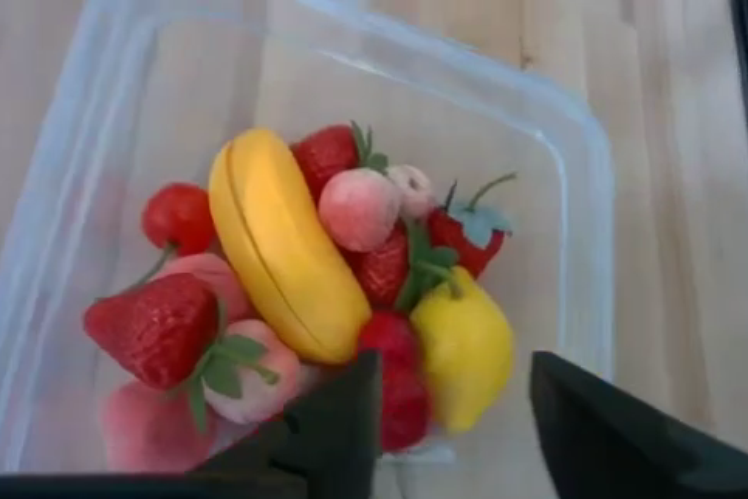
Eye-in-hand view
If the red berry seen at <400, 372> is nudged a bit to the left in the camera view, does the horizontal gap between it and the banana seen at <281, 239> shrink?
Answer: yes
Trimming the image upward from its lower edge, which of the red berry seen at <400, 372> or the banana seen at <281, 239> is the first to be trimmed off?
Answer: the red berry
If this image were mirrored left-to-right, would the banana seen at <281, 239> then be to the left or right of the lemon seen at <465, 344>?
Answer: right
